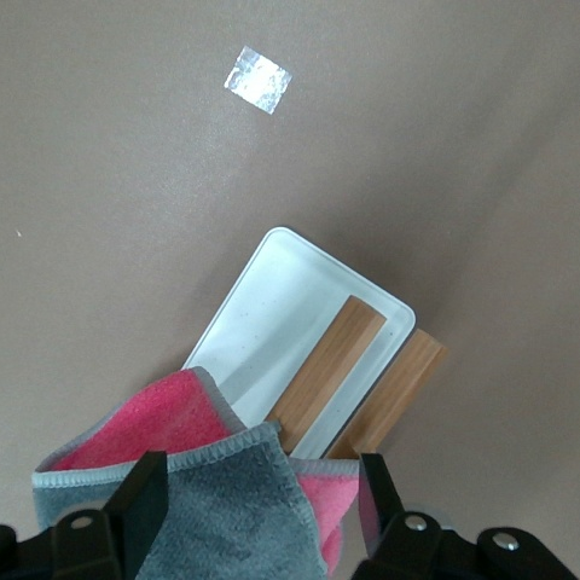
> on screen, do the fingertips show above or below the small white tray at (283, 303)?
below
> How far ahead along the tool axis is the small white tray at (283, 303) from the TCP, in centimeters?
12.0 cm
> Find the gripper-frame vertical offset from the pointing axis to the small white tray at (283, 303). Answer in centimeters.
4.7 cm up
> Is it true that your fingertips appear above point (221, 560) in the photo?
yes
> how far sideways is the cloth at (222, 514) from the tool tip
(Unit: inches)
0.6 in to the left
